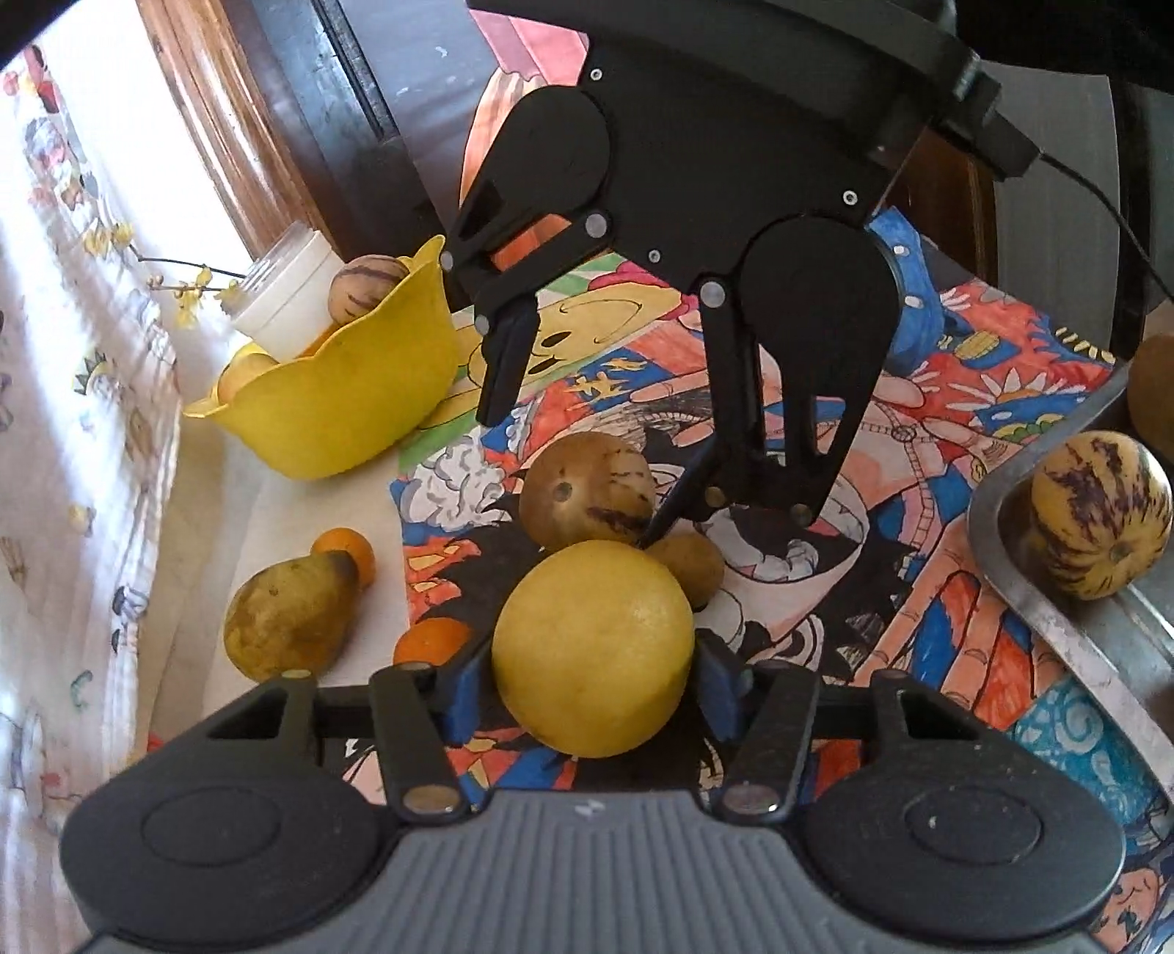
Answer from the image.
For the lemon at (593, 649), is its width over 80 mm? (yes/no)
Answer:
No.
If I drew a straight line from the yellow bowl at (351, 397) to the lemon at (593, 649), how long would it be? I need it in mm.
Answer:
A string stretched from the yellow bowl at (351, 397) to the lemon at (593, 649) would measure 245 mm.
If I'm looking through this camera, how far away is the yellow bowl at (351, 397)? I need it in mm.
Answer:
The yellow bowl at (351, 397) appears at a camera distance of 294 mm.
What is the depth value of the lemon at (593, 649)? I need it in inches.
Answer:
The lemon at (593, 649) has a depth from the camera of 4.7 in.
